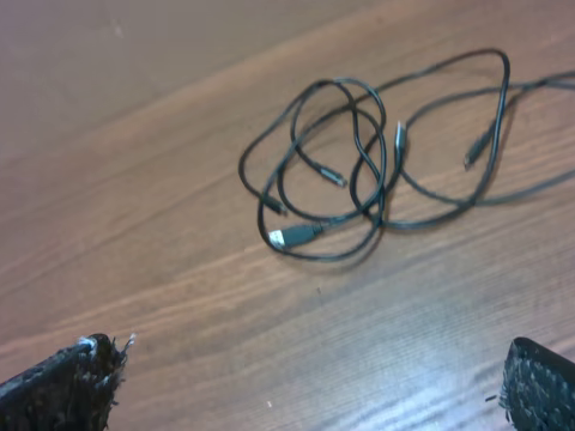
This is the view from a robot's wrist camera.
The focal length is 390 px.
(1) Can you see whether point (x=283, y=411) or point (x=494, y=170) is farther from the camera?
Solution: Point (x=494, y=170)
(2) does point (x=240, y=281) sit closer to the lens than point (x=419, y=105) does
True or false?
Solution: True
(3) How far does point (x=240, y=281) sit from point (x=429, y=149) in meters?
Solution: 0.216 m
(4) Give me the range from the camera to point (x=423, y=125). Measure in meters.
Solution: 0.384 m
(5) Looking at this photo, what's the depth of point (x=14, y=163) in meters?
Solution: 0.683 m
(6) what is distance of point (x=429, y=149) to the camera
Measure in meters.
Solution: 0.362 m
